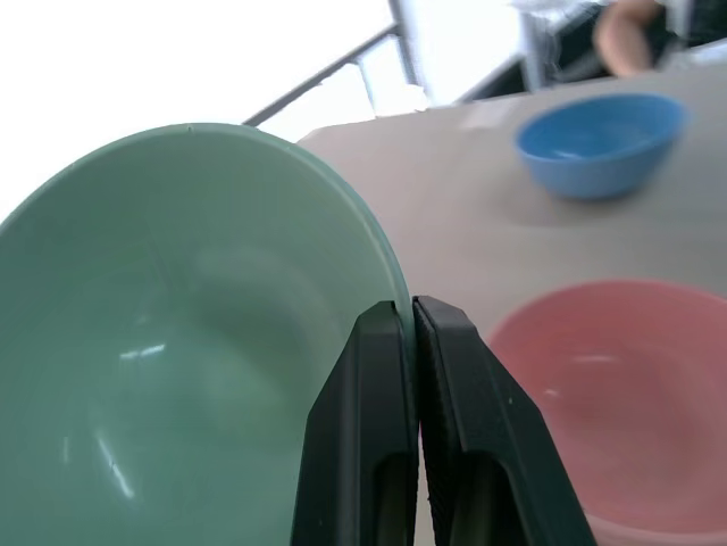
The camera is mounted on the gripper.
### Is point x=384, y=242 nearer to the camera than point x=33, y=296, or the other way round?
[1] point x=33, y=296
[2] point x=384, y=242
[2] point x=384, y=242

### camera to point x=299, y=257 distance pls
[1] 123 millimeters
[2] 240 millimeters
[1] 123 millimeters

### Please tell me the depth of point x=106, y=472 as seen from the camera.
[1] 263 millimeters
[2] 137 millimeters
[2] 137 millimeters

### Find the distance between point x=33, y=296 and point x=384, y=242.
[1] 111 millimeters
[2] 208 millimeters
[1] 111 millimeters

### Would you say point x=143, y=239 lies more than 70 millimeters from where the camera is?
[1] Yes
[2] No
[1] Yes

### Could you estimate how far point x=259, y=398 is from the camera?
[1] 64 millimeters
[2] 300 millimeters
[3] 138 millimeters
[3] 138 millimeters

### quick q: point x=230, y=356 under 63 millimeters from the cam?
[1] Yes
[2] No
[2] No

